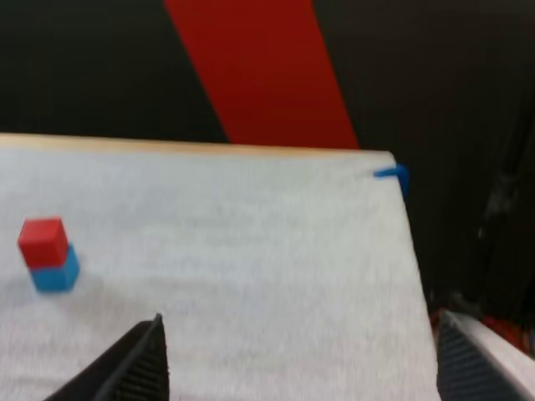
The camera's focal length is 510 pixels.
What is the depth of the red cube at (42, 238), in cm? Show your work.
Actual size ≈ 5.3 cm
Edges: (41, 219), (44, 266)
Size in pixels = √((44 - 41)² + (266 - 219)²) = 47 px
Depth = focal length · actual size / size in pixels = 510 · 5.3 / 47 = 57.5 cm
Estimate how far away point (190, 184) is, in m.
0.79
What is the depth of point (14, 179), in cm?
79.2
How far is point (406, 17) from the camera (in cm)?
101.5
